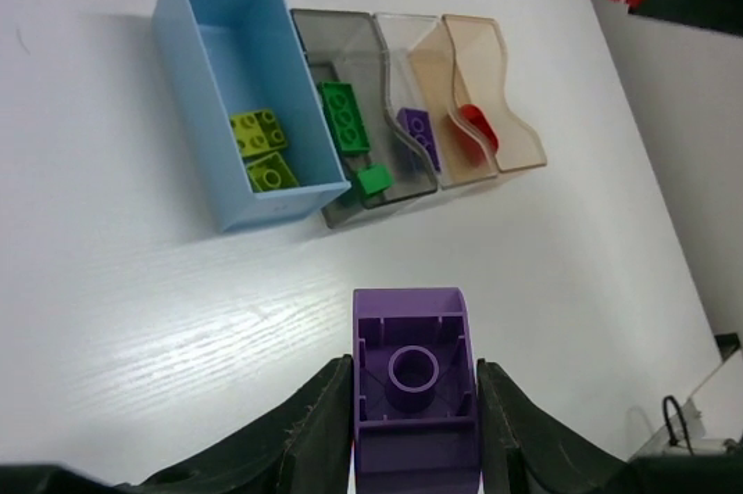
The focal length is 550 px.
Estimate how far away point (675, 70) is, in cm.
82.8
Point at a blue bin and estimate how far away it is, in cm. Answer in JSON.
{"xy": [228, 39], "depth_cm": 43.1}
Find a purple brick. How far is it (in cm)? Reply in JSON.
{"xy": [415, 422], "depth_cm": 13.3}
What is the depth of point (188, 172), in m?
0.391
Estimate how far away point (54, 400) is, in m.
0.315
